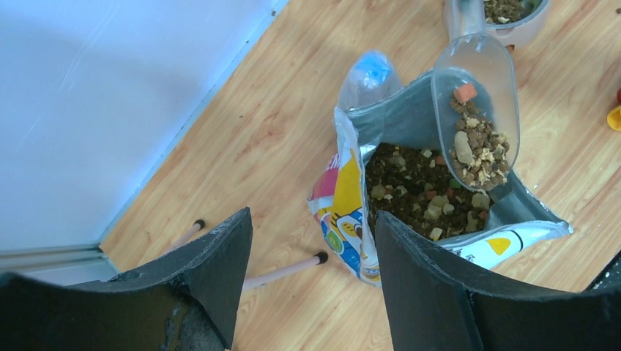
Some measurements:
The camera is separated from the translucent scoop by 0.247 meters.
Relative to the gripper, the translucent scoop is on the right.
